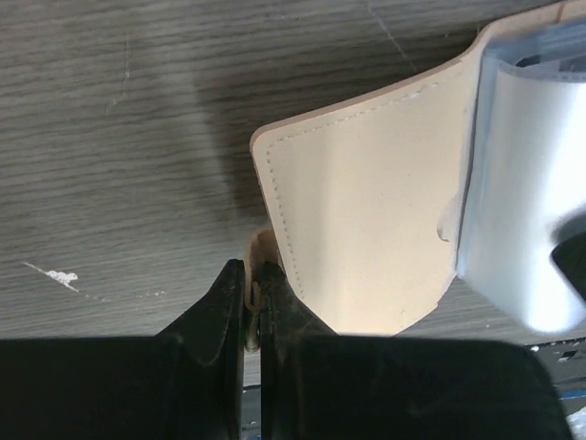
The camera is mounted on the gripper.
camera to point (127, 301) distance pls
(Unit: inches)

Approx. 6.6 inches

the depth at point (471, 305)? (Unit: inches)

Approx. 8.2 inches

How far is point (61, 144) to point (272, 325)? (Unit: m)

Approx. 0.088 meters

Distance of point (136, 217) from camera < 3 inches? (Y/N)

N

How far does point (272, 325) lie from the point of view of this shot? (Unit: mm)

Approx. 88 millimeters

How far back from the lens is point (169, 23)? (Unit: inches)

Approx. 4.2 inches

